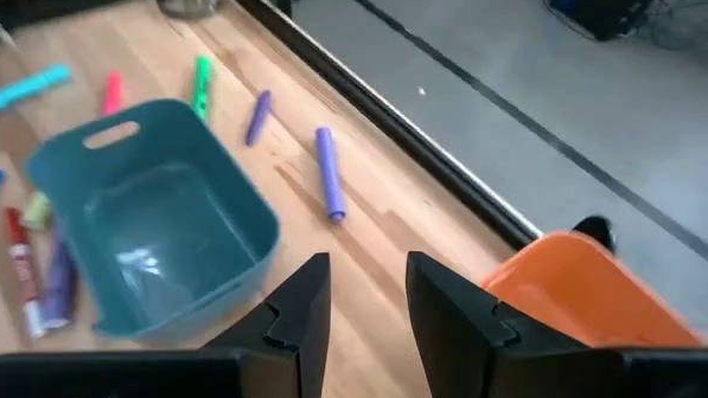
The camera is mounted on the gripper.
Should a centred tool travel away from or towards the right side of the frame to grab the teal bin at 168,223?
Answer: away from
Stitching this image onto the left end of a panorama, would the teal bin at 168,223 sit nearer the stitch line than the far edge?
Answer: no
